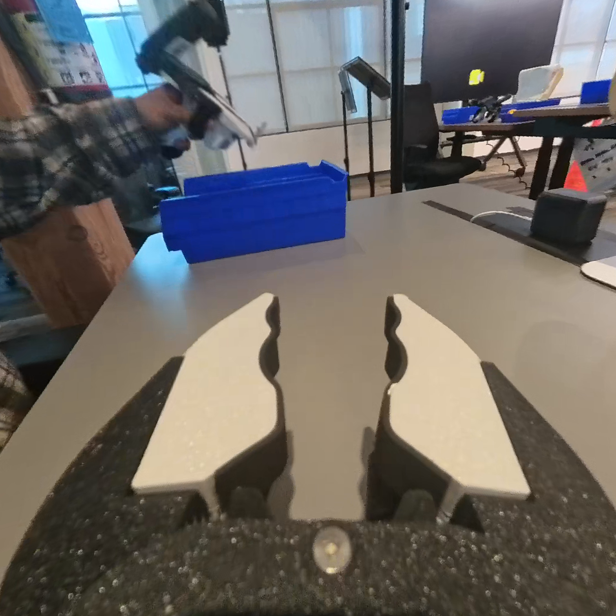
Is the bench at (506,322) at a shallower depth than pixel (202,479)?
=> nope
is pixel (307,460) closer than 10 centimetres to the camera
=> nope
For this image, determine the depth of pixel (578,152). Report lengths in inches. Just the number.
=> 86.0
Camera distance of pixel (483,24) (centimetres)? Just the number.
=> 352.9
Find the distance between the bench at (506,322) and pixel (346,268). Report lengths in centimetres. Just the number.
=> 22.1
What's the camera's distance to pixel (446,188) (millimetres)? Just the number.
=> 780
